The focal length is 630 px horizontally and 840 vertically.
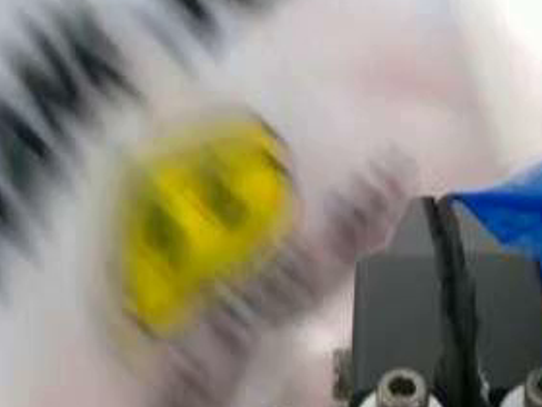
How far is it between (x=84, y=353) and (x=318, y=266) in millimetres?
135

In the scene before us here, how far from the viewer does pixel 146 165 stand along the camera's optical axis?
330 mm

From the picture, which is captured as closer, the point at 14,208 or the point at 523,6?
the point at 14,208

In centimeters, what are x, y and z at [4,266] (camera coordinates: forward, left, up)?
(27.6, 10.6, -2.0)

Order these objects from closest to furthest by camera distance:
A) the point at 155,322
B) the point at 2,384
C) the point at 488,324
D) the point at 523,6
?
the point at 488,324 < the point at 2,384 < the point at 155,322 < the point at 523,6

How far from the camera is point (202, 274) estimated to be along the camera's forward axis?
1.181ft

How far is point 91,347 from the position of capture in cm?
31.2

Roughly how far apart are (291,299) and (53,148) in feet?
0.493

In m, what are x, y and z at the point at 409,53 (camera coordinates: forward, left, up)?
(0.334, -0.075, 0.061)

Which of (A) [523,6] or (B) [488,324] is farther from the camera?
(A) [523,6]

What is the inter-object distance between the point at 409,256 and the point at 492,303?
0.068 ft

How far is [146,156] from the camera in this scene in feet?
1.075

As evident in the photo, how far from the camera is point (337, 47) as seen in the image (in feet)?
1.060

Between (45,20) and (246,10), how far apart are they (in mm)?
87

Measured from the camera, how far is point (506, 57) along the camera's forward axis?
0.498 meters

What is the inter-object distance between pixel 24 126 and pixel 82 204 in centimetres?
3.7

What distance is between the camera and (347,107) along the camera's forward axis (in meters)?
0.338

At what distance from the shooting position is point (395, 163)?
0.360 metres

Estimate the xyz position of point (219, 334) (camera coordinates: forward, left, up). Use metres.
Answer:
(0.375, 0.028, -0.058)

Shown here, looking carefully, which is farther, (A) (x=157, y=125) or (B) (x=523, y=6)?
(B) (x=523, y=6)

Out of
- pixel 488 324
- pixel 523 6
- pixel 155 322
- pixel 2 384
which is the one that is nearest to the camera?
pixel 488 324

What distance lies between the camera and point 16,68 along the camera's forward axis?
0.933 feet

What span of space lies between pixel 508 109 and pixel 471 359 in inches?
17.88
